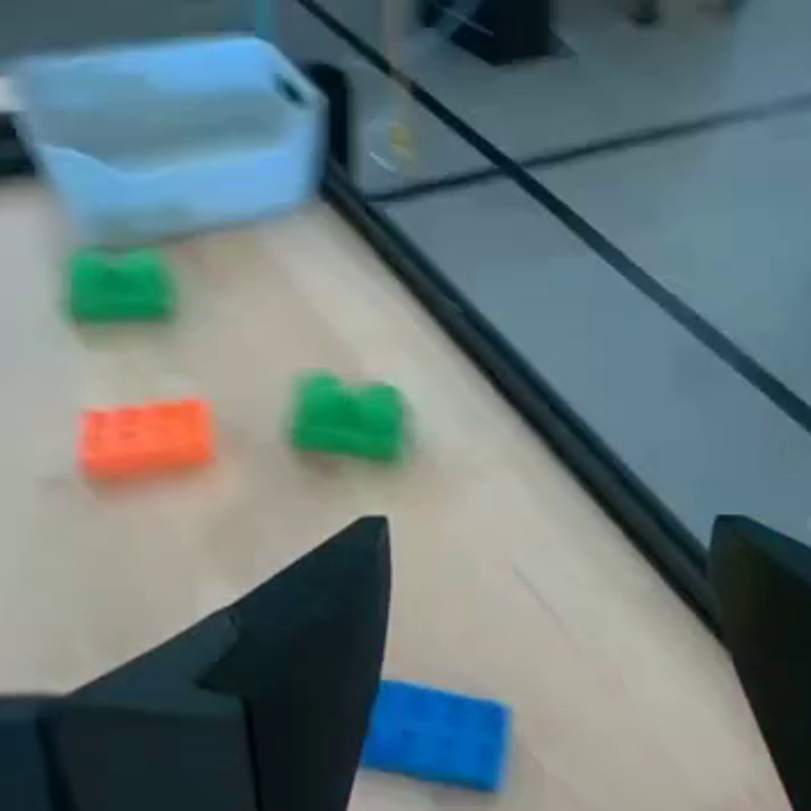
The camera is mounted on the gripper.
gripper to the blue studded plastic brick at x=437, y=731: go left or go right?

left

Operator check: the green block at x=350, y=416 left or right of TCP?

left

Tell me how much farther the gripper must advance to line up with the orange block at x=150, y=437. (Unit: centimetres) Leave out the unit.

26.1

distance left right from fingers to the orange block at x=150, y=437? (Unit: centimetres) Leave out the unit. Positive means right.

-18.3

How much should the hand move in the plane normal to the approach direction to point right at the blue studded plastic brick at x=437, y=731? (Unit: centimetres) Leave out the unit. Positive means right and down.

[-2.8, 17.0]

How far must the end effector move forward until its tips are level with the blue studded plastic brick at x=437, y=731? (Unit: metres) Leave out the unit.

0.141

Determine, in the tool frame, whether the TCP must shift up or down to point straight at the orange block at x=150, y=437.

down

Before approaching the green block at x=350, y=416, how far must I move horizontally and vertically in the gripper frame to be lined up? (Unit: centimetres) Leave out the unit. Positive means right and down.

[-8.1, 8.7]

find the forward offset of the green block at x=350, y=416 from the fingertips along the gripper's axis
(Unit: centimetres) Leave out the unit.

28.3

